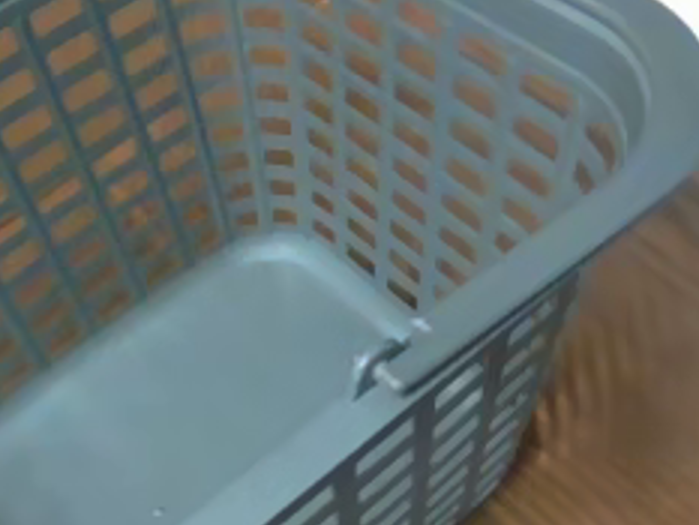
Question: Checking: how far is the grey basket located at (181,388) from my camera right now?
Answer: approximately 572 millimeters

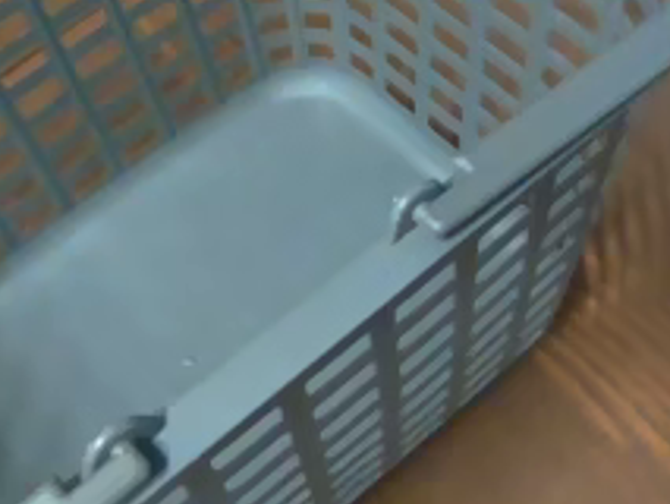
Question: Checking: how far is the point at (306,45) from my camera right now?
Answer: approximately 603 millimeters

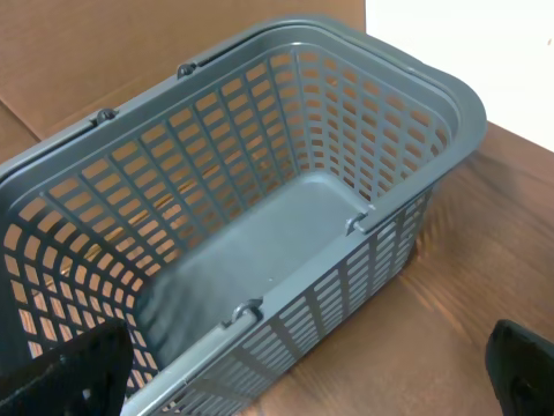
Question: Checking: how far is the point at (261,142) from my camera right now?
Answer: approximately 531 millimeters

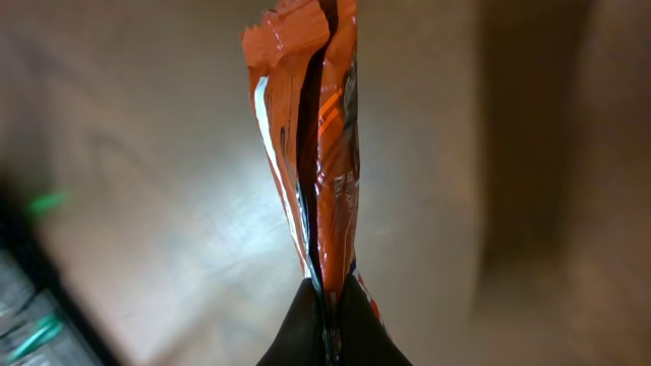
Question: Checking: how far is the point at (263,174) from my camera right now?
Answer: approximately 246 millimeters

